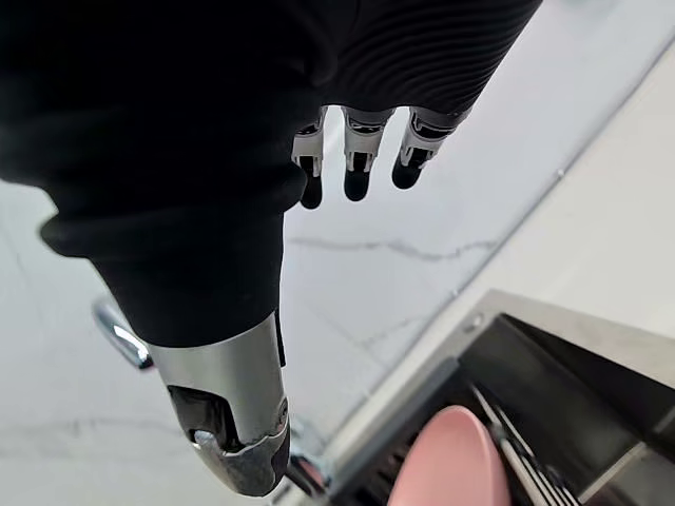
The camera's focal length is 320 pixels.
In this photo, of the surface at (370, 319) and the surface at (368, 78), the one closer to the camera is the surface at (368, 78).
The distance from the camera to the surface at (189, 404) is 3 inches.
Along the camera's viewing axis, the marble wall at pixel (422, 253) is 20 inches out.
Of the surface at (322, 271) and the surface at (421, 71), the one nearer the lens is the surface at (421, 71).
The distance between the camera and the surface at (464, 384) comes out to 13 inches.
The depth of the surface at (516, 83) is 18 inches.
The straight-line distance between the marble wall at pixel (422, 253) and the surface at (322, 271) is 6 inches.
